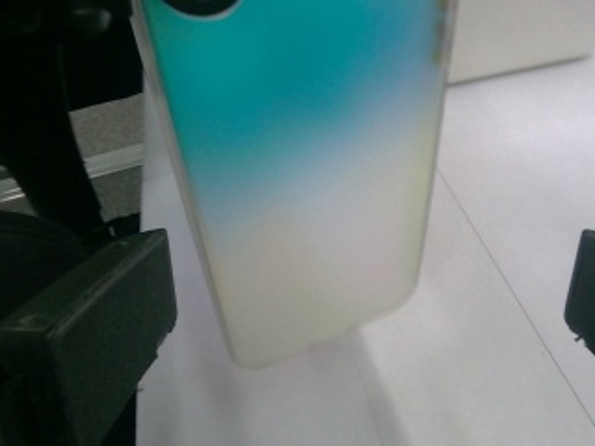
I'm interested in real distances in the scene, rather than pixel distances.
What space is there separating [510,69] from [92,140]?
1.802 meters

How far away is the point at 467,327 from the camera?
0.661ft

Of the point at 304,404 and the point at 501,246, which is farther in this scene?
the point at 501,246

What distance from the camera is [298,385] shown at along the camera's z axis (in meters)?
0.198

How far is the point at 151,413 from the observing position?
20.1 cm

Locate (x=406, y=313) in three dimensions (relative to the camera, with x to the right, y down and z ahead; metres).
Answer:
(0.058, 0.048, 0.211)

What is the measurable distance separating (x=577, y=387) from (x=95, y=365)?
203mm

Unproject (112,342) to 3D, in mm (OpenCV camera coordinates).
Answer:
(-31, 20, 71)

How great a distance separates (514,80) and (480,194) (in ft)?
0.419

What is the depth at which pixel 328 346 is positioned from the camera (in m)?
0.207

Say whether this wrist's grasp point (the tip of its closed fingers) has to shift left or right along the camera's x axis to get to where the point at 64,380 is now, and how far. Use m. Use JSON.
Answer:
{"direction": "left", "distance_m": 0.052}

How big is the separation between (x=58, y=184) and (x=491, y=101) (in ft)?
1.474

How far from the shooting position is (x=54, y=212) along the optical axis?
48.9cm

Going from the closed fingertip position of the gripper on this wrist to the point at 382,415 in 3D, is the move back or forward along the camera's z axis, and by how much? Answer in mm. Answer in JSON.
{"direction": "forward", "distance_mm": 73}

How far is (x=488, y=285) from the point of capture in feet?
0.700

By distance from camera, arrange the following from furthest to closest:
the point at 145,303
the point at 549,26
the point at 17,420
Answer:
the point at 549,26 > the point at 145,303 > the point at 17,420

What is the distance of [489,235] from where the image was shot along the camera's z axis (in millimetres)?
232

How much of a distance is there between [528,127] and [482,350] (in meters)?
0.177

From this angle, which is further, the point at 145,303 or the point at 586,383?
the point at 586,383

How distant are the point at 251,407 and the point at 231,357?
0.089 feet

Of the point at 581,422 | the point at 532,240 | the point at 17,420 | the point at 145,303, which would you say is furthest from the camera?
the point at 532,240

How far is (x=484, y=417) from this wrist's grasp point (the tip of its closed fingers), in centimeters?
12.4

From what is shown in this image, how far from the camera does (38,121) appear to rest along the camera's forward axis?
416 millimetres

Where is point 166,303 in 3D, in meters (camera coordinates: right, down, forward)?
(-0.028, 0.017, 0.090)

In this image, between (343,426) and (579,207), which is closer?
(343,426)

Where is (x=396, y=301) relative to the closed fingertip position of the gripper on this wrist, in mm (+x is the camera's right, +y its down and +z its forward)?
(35, 36, 103)

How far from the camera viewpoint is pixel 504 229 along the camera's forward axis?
0.764 ft
